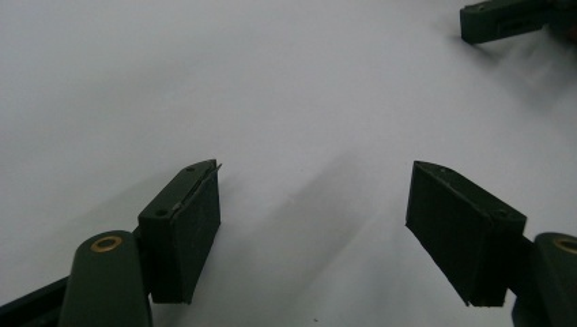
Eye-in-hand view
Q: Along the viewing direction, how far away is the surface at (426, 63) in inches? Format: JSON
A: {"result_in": 6.8}
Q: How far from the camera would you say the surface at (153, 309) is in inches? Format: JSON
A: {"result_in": 3.5}
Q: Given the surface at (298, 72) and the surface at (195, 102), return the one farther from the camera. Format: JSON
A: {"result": "surface at (298, 72)"}
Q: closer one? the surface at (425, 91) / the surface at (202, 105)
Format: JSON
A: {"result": "surface at (202, 105)"}
